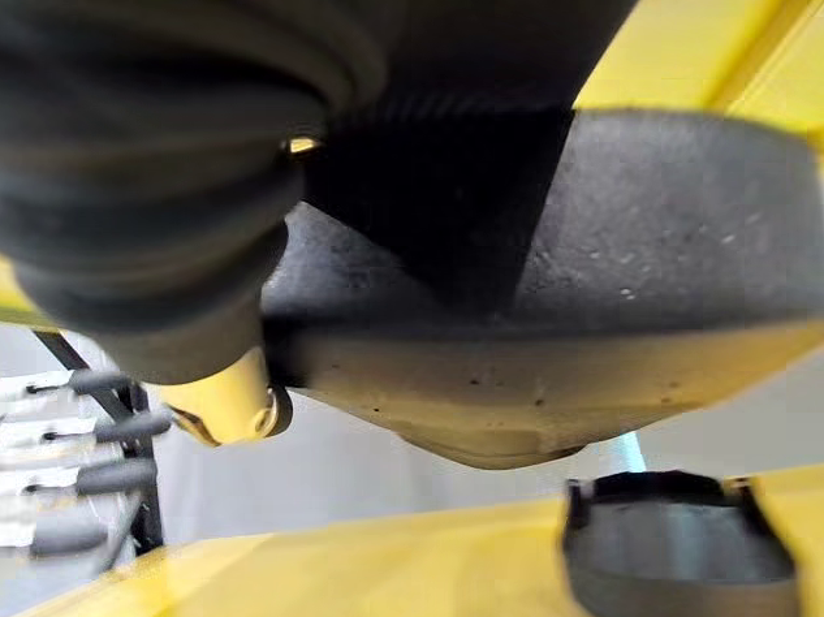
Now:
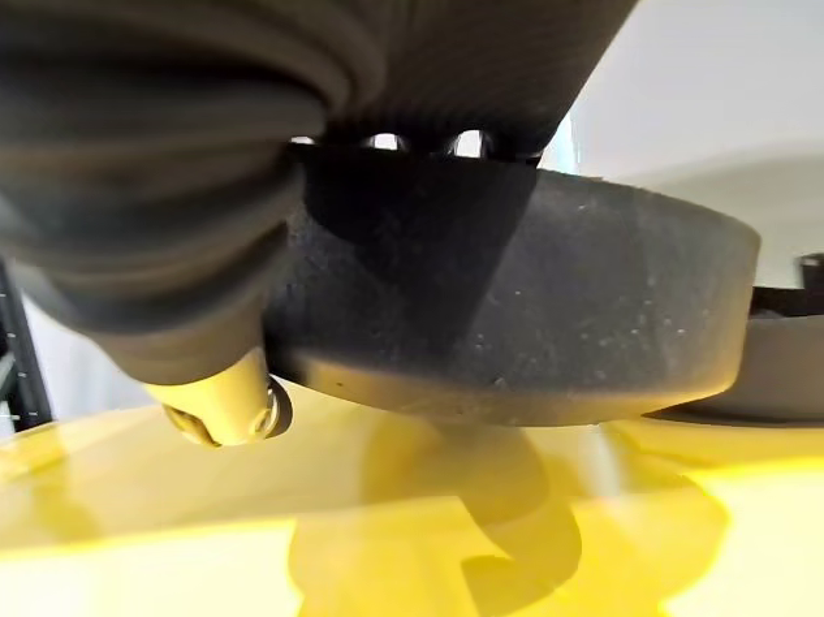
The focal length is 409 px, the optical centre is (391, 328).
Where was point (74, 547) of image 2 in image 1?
out of view
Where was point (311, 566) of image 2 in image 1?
out of view
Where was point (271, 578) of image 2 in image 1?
out of view
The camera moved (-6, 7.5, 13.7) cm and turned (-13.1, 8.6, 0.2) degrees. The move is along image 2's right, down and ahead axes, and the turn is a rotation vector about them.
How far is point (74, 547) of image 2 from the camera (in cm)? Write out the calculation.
Match in image 1: out of view, so can't triangulate
Depth by eye ≈ 20.2 cm
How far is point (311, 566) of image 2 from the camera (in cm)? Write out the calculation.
Match in image 1: out of view, so can't triangulate
Depth by eye ≈ 16.6 cm
